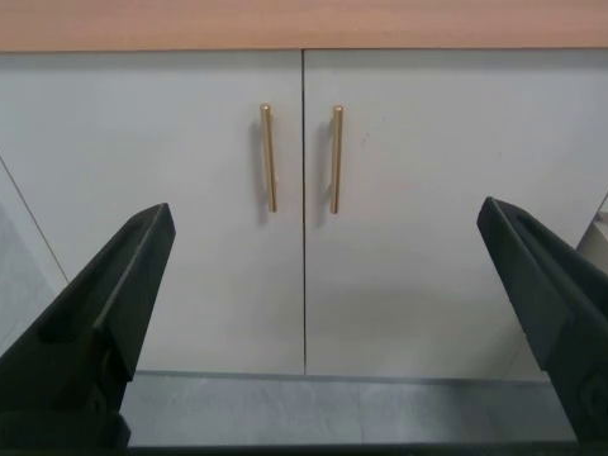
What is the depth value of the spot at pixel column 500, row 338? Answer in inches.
29.0 inches
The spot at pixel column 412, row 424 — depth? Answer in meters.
0.843 meters
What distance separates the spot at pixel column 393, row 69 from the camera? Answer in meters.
0.436 meters
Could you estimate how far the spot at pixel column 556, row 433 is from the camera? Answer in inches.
32.9 inches
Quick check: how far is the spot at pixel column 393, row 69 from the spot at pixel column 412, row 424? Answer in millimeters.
721 millimeters
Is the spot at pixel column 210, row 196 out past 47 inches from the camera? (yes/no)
No
